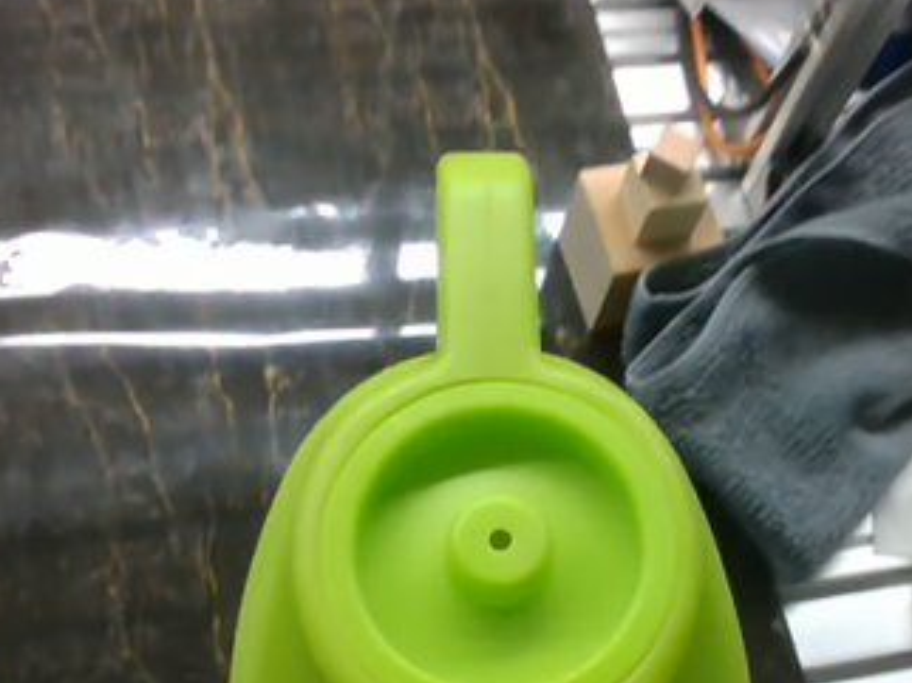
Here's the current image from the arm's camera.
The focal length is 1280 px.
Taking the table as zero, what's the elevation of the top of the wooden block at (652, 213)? Its top is 9.3 cm up.
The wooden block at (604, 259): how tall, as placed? Its top is 6.5 cm up.
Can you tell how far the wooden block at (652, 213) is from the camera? The wooden block at (652, 213) sits about 58.6 cm away.
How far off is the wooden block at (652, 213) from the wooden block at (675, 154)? My estimate is 3.0 cm.
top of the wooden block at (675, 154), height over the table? It reaches 11.1 cm.
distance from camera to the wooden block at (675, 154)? The depth is 56.8 cm.
